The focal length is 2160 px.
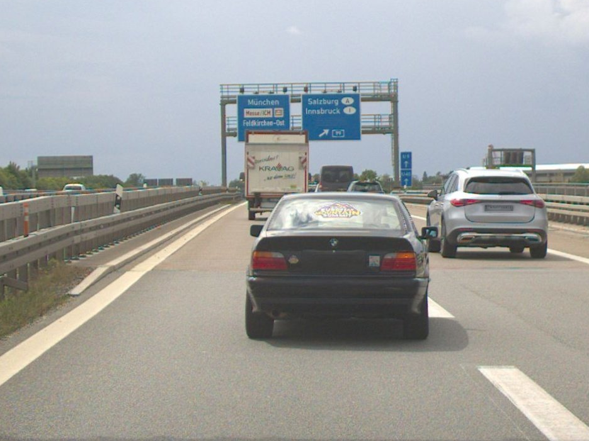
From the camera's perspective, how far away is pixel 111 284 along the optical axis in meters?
29.1

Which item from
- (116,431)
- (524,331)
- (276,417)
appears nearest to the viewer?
(116,431)

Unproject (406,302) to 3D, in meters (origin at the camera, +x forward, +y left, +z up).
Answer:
(17.96, -0.93, -0.68)

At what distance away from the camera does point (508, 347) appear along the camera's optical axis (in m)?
19.2

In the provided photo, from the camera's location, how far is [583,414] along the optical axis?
1388 centimetres

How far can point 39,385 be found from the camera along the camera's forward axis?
1537 centimetres

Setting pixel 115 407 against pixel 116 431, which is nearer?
pixel 116 431

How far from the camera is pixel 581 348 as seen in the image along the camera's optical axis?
19250mm

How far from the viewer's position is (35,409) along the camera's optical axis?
45.9 feet

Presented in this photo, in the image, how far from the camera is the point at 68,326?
21315 mm

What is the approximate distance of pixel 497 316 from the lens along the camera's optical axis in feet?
76.6

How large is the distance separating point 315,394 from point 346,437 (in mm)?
2424

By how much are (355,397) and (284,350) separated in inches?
162

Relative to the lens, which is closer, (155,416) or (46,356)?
(155,416)

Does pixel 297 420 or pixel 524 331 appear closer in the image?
pixel 297 420

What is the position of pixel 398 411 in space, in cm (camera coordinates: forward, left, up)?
(1408, -68, -124)

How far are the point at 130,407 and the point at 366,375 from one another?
278 cm

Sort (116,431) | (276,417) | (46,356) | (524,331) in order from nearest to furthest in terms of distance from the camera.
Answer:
(116,431)
(276,417)
(46,356)
(524,331)

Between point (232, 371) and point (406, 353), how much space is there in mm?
2153

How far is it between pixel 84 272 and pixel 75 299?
437 centimetres

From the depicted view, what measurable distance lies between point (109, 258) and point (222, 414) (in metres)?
22.5

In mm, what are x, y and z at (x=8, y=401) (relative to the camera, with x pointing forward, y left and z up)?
(14379, 1900, -1197)

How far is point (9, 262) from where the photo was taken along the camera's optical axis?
72.3ft
